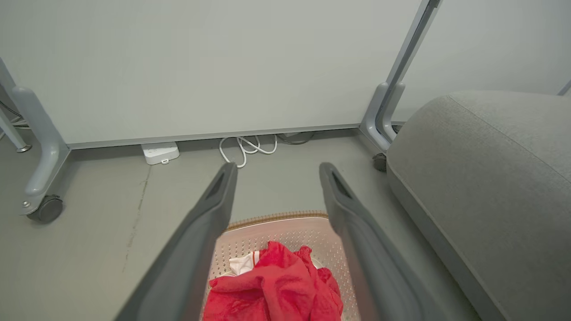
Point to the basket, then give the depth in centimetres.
[286, 231], 42.1 centimeters
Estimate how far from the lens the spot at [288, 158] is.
74.7 centimeters.
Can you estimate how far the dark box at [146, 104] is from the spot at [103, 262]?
Dark box not found.
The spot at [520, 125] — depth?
36.5 centimeters.
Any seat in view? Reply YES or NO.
YES.
